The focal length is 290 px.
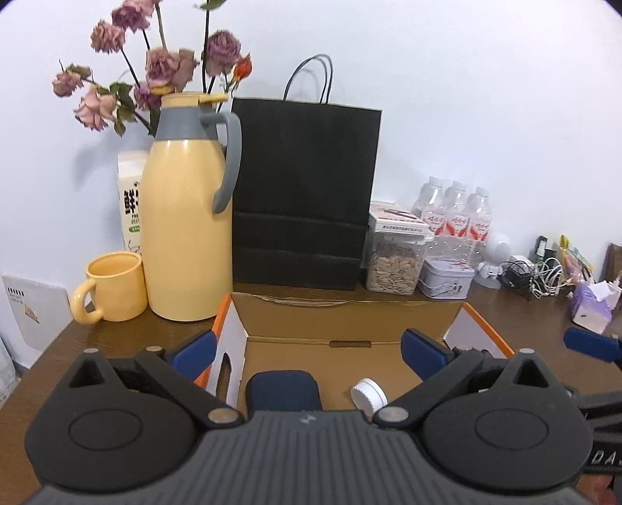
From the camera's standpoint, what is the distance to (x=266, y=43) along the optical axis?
0.463 meters

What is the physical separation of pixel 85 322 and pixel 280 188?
0.374 m

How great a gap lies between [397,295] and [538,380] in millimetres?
478

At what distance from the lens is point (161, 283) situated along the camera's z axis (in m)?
0.364

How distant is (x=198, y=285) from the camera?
37.4cm

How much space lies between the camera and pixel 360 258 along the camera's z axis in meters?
0.517

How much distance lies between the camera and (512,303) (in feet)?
1.767

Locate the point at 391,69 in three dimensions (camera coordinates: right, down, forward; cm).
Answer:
(17.0, -39.2, 49.1)

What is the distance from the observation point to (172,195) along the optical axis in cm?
32.5

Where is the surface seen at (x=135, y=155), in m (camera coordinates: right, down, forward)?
(-0.292, -0.174, 0.401)

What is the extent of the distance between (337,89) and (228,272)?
40.9cm

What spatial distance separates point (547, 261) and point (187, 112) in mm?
876

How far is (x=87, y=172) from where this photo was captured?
0.536m

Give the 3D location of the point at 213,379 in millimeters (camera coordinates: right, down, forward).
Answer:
(-83, 105, 227)

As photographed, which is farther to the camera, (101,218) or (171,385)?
(101,218)

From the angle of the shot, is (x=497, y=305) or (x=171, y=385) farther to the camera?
(x=497, y=305)

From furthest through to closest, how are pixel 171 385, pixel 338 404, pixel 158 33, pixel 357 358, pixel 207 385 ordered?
pixel 158 33, pixel 357 358, pixel 338 404, pixel 207 385, pixel 171 385

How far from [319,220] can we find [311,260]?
0.239 ft

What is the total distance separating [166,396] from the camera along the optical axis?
0.069 metres

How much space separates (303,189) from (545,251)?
0.688 meters

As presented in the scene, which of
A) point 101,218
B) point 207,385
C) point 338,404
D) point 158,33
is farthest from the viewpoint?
point 101,218

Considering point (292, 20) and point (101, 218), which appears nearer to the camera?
point (292, 20)

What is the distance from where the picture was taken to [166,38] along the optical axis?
0.436 m
